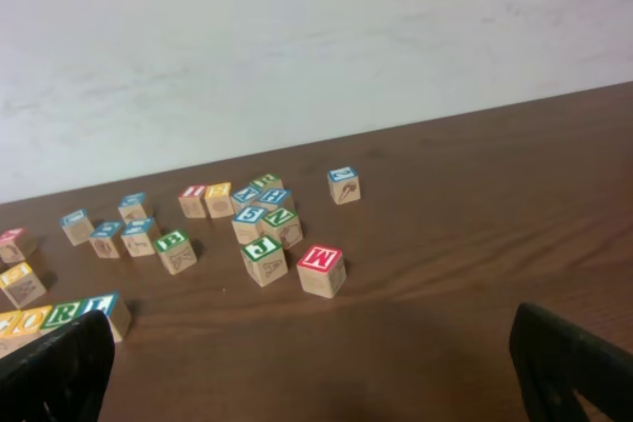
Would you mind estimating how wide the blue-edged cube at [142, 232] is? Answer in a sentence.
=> The blue-edged cube at [142, 232] is roughly 3.7 centimetres across.
